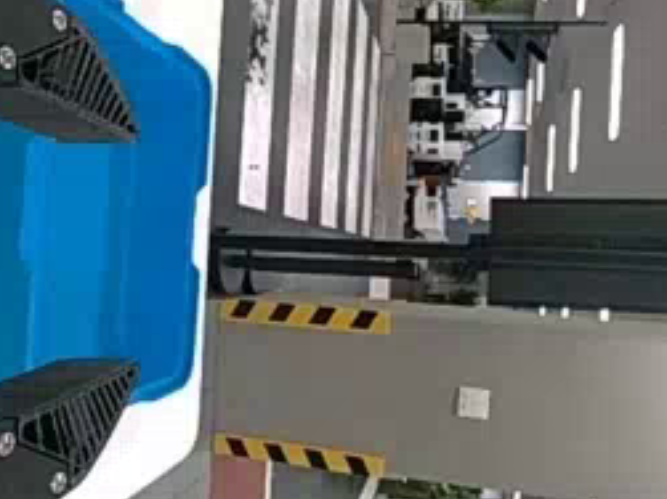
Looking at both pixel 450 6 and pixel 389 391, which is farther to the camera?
pixel 450 6

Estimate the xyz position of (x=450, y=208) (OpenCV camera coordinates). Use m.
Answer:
(1.615, -0.571, 7.999)

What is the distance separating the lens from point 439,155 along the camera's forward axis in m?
8.000

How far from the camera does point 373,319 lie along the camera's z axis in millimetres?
2531

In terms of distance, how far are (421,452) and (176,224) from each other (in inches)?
84.64

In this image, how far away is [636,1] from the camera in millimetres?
5858

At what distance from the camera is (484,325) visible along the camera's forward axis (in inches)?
95.49

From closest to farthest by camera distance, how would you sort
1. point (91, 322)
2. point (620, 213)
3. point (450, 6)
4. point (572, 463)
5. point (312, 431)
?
point (91, 322)
point (620, 213)
point (572, 463)
point (312, 431)
point (450, 6)

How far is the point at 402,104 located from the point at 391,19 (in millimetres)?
1102

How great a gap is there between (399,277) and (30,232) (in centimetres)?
228.2

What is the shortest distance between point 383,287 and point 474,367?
211.57 inches

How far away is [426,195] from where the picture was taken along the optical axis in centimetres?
805.9

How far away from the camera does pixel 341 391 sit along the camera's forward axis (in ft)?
8.351

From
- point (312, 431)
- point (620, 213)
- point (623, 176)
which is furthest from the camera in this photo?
point (623, 176)

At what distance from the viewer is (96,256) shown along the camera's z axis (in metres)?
0.542

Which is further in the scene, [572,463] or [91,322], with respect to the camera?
[572,463]

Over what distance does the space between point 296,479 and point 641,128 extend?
445.5 centimetres

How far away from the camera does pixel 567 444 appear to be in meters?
2.337

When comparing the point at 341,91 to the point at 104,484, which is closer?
the point at 104,484

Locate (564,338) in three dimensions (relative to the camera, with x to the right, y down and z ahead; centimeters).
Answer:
(94.3, 36.3, 235.6)

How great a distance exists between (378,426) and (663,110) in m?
4.072

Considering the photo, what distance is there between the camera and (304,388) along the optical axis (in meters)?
2.580

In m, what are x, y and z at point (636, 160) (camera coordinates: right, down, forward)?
(2.931, -0.864, 5.571)
